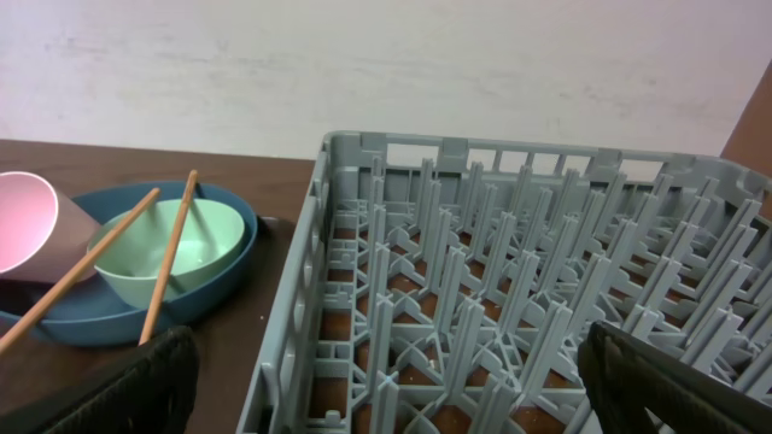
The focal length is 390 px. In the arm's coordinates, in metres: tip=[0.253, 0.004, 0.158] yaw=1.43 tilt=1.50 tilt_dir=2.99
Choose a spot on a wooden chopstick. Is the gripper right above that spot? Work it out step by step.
Wooden chopstick: at (57, 291)
Where the gripper would land: below the picture
Gap right in the picture ≈ -0.206 m
Gap up in the picture ≈ 0.129 m
Picture right, in the arm's axes = (cos(yaw), sin(yaw)) = (cos(1.43), sin(1.43)) = (0.140, 0.990)
Picture up, in the arm's axes = (-sin(yaw), cos(yaw)) = (-0.990, 0.140)
Move = gap right × picture right + gap up × picture up = -0.206 × (0.140, 0.990) + 0.129 × (-0.990, 0.140) = (-0.157, -0.186) m
New position = tip + move = (0.253, 0.004) + (-0.157, -0.186) = (0.096, -0.182) m
Length of the move = √((-0.157)² + (-0.186)²) = 0.243 m
Lined up (within 0.02 m)? 0.243 ≥ 0.02, so no
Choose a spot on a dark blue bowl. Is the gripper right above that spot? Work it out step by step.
Dark blue bowl: at (113, 318)
Where the gripper would land: below the picture
Gap right in the picture ≈ -0.169 m
Gap up in the picture ≈ 0.122 m
Picture right, in the arm's axes = (cos(yaw), sin(yaw)) = (cos(1.43), sin(1.43)) = (0.140, 0.990)
Picture up, in the arm's axes = (-sin(yaw), cos(yaw)) = (-0.990, 0.140)
Move = gap right × picture right + gap up × picture up = -0.169 × (0.140, 0.990) + 0.122 × (-0.990, 0.140) = (-0.144, -0.150) m
New position = tip + move = (0.253, 0.004) + (-0.144, -0.150) = (0.109, -0.146) m
Length of the move = √((-0.144)² + (-0.150)²) = 0.208 m
Lined up (within 0.02 m)? 0.208 ≥ 0.02, so no
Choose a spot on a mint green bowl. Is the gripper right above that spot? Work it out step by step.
Mint green bowl: at (127, 265)
Where the gripper would land: below the picture
Gap right in the picture ≈ -0.218 m
Gap up in the picture ≈ 0.210 m
Picture right, in the arm's axes = (cos(yaw), sin(yaw)) = (cos(1.43), sin(1.43)) = (0.140, 0.990)
Picture up, in the arm's axes = (-sin(yaw), cos(yaw)) = (-0.990, 0.140)
Move = gap right × picture right + gap up × picture up = -0.218 × (0.140, 0.990) + 0.210 × (-0.990, 0.140) = (-0.238, -0.186) m
New position = tip + move = (0.253, 0.004) + (-0.238, -0.186) = (0.015, -0.182) m
Length of the move = √((-0.238)² + (-0.186)²) = 0.302 m
Lined up (within 0.02 m)? 0.302 ≥ 0.02, so no
